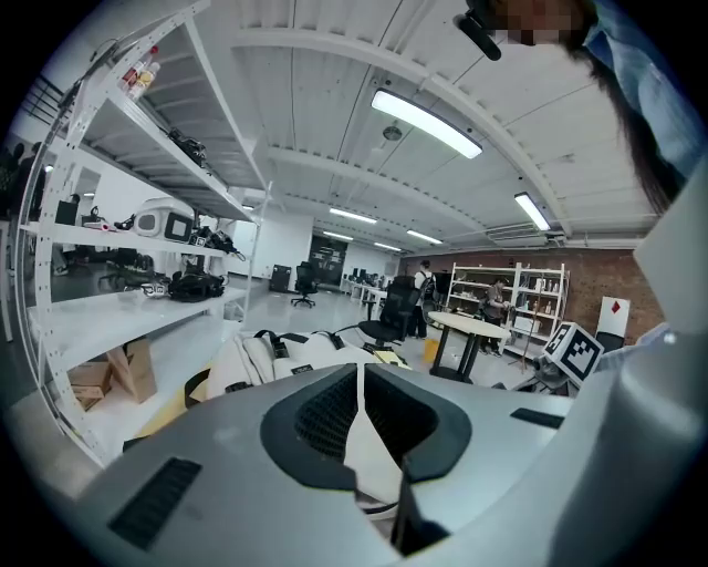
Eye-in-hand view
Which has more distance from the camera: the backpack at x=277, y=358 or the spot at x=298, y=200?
The spot at x=298, y=200
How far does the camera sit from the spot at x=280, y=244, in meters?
5.008 m
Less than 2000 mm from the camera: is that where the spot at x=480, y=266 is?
No
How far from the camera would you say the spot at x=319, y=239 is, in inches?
203.2 in
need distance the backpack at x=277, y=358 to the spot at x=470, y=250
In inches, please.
217.8 in
